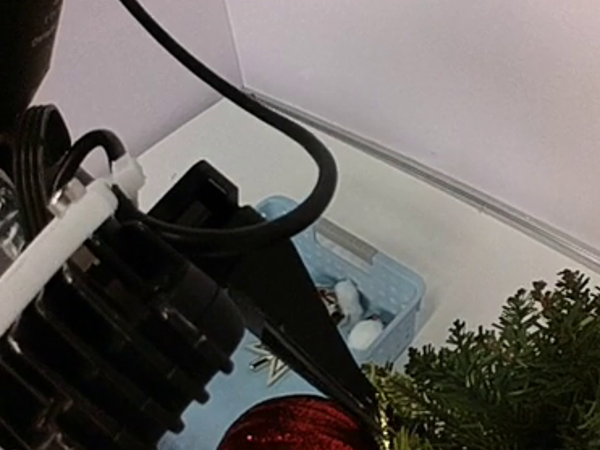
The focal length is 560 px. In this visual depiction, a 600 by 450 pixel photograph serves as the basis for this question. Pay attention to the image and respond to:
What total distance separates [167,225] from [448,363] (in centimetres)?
14.0

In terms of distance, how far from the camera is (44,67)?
15.0cm

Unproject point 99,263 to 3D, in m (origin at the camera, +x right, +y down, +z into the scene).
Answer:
(-0.043, 0.008, 0.115)

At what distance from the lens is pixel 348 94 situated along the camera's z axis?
2.563 ft

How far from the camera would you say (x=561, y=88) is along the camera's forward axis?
523mm

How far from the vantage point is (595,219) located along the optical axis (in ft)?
1.923

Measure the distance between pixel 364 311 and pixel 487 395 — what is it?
382 mm

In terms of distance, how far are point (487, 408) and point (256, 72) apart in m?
0.794

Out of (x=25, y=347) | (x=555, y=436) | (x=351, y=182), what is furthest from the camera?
(x=351, y=182)

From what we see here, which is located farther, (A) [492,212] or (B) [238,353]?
(A) [492,212]

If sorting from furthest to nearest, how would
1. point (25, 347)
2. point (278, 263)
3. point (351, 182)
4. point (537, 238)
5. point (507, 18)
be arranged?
point (351, 182) > point (537, 238) > point (507, 18) > point (278, 263) > point (25, 347)

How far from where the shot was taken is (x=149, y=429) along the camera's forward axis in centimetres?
12.1

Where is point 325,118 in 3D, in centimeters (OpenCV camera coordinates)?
(3.9, -16.4, 85.1)

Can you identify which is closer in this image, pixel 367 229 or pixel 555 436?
pixel 555 436

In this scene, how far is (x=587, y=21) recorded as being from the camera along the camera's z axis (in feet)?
1.495

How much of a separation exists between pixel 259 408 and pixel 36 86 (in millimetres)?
120

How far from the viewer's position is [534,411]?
19.2cm

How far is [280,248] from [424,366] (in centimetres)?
10.6

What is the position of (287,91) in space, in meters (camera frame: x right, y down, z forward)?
(-0.023, -0.216, 0.884)

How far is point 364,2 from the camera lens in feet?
2.129

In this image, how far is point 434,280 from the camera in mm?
601

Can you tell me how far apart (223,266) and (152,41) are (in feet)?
2.403

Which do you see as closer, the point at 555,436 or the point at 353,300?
the point at 555,436
